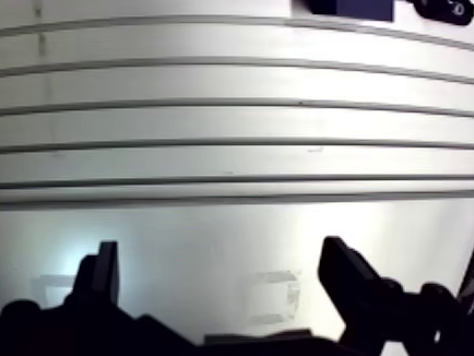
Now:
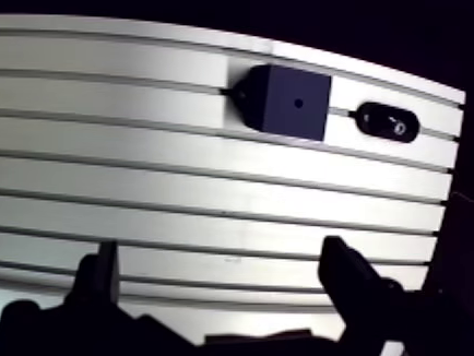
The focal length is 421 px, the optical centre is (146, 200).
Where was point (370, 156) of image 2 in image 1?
[434, 40]
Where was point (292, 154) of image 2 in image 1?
[360, 40]
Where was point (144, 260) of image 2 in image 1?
[227, 157]
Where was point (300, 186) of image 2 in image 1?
[371, 71]
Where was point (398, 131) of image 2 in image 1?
[457, 12]
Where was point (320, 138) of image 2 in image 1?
[390, 18]
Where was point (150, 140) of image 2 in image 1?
[218, 34]
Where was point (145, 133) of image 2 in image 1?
[213, 28]
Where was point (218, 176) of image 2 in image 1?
[292, 65]
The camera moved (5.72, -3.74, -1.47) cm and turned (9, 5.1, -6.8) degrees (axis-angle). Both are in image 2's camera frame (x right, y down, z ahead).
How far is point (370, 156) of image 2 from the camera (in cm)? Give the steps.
Match in image 1: (434, 40)
Lens distortion: too large to triangulate
Depth ≈ 51.1 cm
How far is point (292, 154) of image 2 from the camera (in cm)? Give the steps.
Match in image 1: (360, 40)
Lens distortion: too large to triangulate
Depth ≈ 50.4 cm
